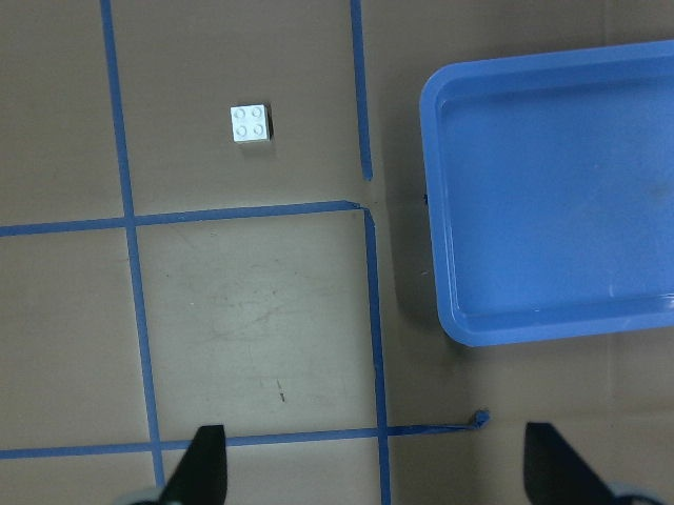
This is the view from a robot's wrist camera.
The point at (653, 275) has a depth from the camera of 49 cm.
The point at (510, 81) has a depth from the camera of 46 cm.
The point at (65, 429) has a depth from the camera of 52 cm.
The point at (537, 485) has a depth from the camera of 14 cm.
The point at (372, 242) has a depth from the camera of 49 cm.
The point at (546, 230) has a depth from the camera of 49 cm.
